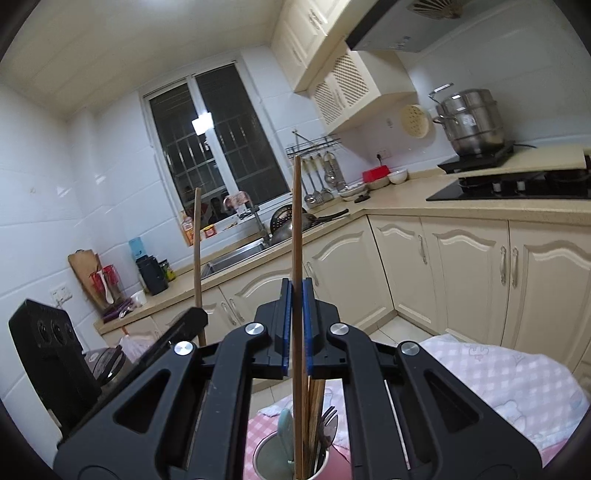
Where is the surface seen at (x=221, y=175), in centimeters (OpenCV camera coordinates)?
(-58.0, -39.4, 163.7)

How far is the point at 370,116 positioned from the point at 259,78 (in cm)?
93.9

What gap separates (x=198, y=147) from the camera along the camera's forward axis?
1.573 m

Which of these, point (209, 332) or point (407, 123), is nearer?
point (209, 332)

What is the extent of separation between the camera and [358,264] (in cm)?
122.8

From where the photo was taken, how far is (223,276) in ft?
3.413

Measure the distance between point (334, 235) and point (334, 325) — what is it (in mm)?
1115

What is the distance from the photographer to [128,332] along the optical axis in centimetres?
89.6

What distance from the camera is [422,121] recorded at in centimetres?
111.7

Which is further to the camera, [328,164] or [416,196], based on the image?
[328,164]

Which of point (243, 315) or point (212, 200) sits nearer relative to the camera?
point (243, 315)

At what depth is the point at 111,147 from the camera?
1.258 metres

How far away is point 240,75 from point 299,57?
0.589 m

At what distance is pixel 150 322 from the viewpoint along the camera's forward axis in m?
0.938

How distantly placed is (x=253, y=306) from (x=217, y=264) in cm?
40.8

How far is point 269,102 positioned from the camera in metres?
1.601

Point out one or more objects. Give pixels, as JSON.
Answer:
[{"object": "darker chopstick", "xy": [296, 222]}, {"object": "cup", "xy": [260, 449]}, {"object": "fork", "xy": [329, 417]}, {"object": "pink checked tablecloth", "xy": [499, 377]}]

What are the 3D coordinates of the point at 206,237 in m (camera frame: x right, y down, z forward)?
(-0.667, 0.076, 1.577)
